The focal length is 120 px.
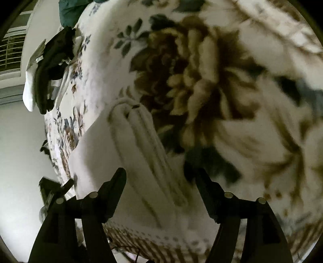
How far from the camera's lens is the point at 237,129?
3.71 inches

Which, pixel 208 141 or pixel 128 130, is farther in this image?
pixel 128 130

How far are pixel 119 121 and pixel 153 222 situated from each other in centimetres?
16.5

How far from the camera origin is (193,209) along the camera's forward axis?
13.4 centimetres

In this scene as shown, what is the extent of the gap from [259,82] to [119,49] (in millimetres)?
192

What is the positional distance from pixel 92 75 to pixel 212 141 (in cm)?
24.6

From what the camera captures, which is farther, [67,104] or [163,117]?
[67,104]

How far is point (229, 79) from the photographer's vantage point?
0.293 feet

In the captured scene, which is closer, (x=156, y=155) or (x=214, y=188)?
(x=214, y=188)

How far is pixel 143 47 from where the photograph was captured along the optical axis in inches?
5.19

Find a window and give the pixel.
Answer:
(12, 50)

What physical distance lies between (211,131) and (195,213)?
4.21 inches

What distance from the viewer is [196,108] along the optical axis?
0.112m

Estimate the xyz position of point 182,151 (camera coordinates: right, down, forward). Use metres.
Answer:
(0.023, 0.016, 0.130)

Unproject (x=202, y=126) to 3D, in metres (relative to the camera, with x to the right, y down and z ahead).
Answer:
(0.039, -0.009, 0.113)

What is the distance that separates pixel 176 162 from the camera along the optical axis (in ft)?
0.446

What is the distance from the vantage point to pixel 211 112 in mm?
105

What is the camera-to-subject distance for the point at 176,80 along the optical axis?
118 millimetres
